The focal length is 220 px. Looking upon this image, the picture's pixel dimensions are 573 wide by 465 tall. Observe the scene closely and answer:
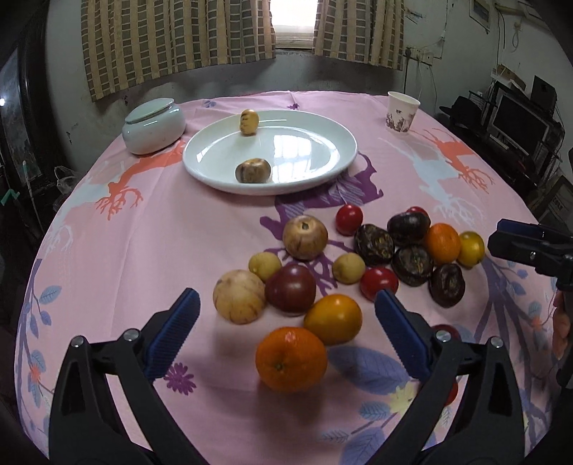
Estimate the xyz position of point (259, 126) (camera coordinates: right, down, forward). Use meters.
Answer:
(-0.049, -0.186, 0.377)

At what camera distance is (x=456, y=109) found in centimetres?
86.9

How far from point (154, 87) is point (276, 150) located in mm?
935

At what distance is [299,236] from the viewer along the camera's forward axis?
0.186m

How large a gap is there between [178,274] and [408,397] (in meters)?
0.228

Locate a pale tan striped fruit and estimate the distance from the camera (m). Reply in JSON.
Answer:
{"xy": [239, 296], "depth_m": 0.147}

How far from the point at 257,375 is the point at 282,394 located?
23mm

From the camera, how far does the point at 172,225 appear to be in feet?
0.745

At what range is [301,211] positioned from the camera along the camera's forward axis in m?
0.242

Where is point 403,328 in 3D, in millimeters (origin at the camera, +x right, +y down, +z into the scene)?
(50, 43, 76)

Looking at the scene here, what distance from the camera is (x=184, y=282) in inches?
7.18

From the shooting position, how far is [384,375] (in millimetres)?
129

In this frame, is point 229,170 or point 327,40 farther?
point 327,40

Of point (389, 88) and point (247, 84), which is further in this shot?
point (389, 88)

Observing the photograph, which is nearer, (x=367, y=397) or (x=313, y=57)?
(x=367, y=397)

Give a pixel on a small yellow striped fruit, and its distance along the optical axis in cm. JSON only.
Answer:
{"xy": [249, 122], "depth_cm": 35.3}

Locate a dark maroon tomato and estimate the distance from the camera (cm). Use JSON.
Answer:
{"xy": [291, 288], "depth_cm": 14.9}

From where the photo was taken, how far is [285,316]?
0.548 feet

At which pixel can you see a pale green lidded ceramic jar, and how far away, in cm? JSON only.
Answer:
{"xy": [154, 125], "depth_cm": 31.9}

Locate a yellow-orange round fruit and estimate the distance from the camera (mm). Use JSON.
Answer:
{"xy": [333, 319], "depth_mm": 136}

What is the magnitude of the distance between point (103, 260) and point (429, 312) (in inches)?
13.72

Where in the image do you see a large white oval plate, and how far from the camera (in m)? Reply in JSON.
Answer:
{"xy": [322, 143], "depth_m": 0.341}

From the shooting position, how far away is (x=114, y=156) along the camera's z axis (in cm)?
34.6
